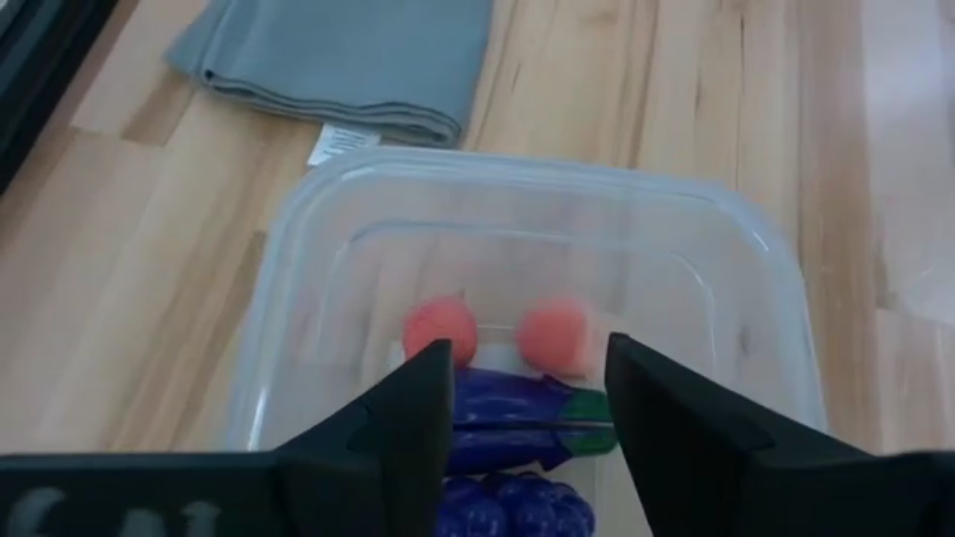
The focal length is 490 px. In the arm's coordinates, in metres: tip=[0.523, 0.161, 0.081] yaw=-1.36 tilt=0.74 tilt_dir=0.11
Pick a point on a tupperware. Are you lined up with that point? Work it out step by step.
Tupperware: pixel (442, 206)
Spot straight below the gripper: (503, 388)
Offset right in the image ≈ -0.020 m
Offset up in the image ≈ 0.039 m
Image right, in the arm's axes = (cos(yaw), sin(yaw)) = (cos(-1.36), sin(-1.36)) = (0.209, -0.978)
Image up, in the arm's axes = (-sin(yaw), cos(yaw)) = (0.978, 0.209)
Move = offset right × image right + offset up × image up = -0.020 × (0.209, -0.978) + 0.039 × (0.978, 0.209) = (0.034, 0.028) m
Target = tip + move = (0.523, 0.161) + (0.034, 0.028) = (0.557, 0.189) m
Length of the move = √(0.034² + 0.028²) = 0.044 m
Lined up (within 0.02 m)? 0.044 ≥ 0.02, so no
